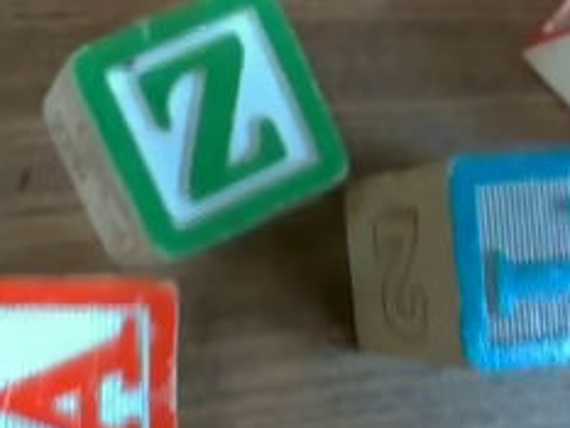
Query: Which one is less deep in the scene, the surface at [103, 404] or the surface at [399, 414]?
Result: the surface at [103, 404]
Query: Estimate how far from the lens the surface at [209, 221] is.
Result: 11 centimeters
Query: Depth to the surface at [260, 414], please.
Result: 14 centimeters
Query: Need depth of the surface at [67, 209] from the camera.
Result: 13 centimeters
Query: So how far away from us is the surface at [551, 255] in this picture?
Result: 13 centimeters
